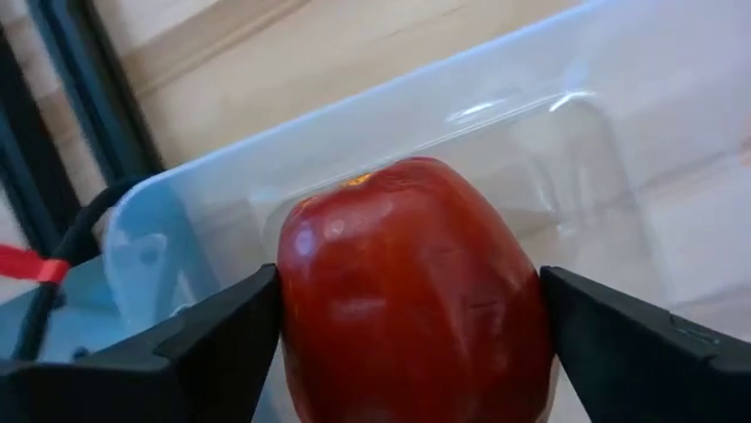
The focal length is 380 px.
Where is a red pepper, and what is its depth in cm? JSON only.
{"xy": [418, 338], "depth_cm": 8.2}
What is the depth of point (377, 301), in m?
0.083
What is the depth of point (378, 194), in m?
0.092
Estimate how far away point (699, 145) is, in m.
0.167
